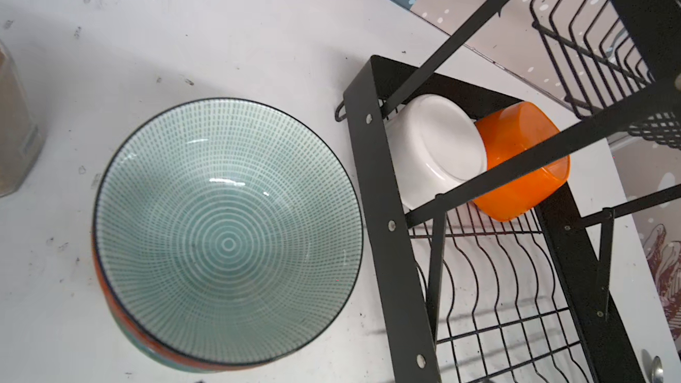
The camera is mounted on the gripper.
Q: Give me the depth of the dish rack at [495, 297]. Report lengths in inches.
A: 15.4
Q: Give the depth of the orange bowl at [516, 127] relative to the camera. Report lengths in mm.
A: 352
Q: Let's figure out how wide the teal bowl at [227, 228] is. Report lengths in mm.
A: 114
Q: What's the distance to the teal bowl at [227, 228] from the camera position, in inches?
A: 7.4
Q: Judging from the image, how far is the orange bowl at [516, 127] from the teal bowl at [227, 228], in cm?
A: 30.1
